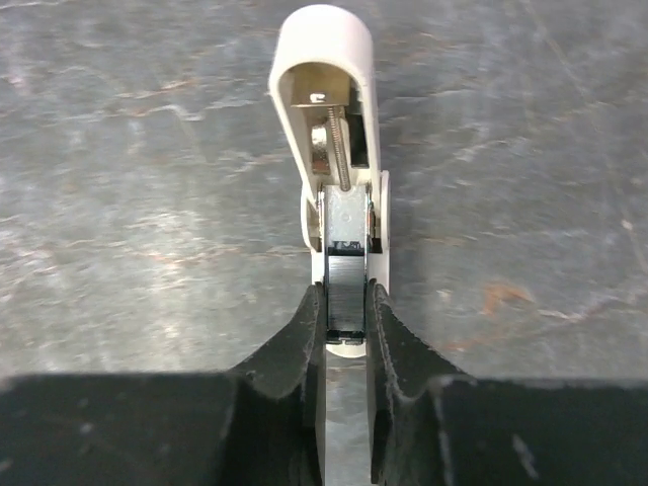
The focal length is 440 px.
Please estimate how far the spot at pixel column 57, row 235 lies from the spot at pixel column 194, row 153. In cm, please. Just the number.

6

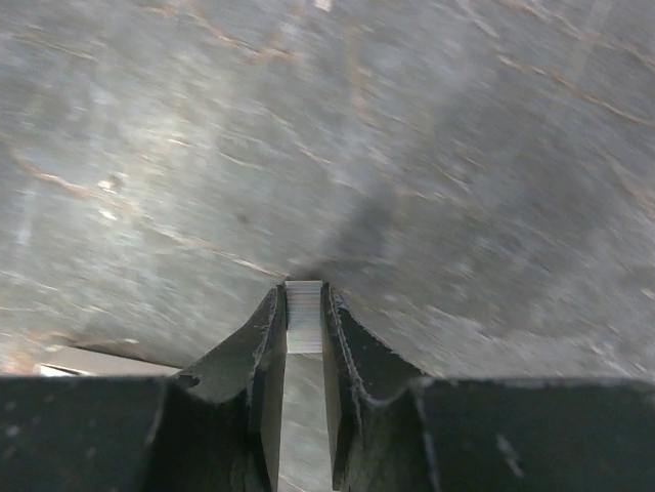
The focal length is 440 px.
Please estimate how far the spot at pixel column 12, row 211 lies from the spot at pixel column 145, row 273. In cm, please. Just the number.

5

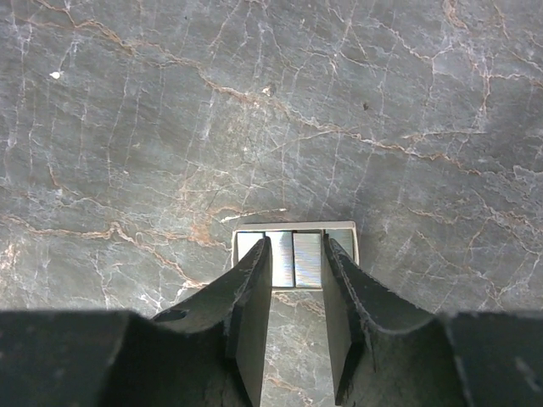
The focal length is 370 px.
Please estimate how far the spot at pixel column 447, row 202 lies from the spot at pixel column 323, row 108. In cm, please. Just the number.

7

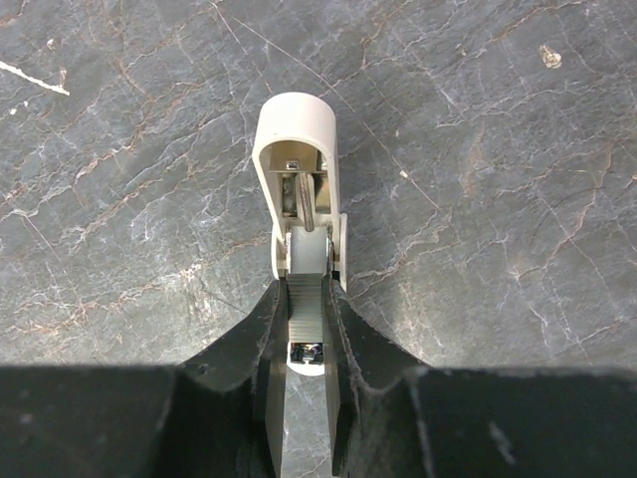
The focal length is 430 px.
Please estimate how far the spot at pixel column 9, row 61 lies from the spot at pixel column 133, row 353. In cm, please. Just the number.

14

